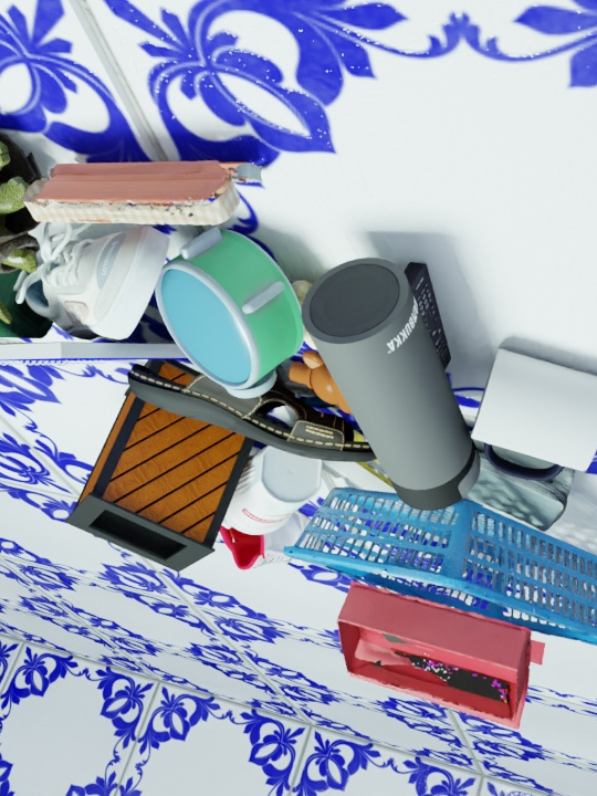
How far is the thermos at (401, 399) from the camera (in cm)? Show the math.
Edge pixels: (337, 265), (457, 502)
True size parallel to the image plane ~ 21.5 cm
Size in pixels = sqrt((457 - 337)**2 + (502 - 265)**2) = 266 px
Focal length ~ 1010 px
Depth = focal length * true size / size in pixels = 1010 * 21.5 / 266 = 81.6 cm
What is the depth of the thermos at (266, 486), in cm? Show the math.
Edge pixels: (282, 450), (250, 535)
True size parallel to the image plane ~ 10.3 cm
Size in pixels = sqrt((282 - 250)**2 + (535 - 450)**2) = 91 px
Depth = focal length * true size / size in pixels = 1010 * 10.3 / 91 = 114.3 cm
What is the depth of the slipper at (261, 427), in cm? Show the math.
Edge pixels: (128, 373), (367, 442)
True size parallel to the image plane ~ 24.5 cm
Size in pixels = sqrt((367 - 128)**2 + (442 - 373)**2) = 249 px
Depth = focal length * true size / size in pixels = 1010 * 24.5 / 249 = 99.4 cm
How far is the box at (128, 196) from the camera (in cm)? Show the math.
Edge pixels: (35, 183), (260, 183)
True size parallel to the image plane ~ 16.7 cm
Size in pixels = 260 - 35 = 225 px
Depth = focal length * true size / size in pixels = 1010 * 16.7 / 225 = 75.0 cm
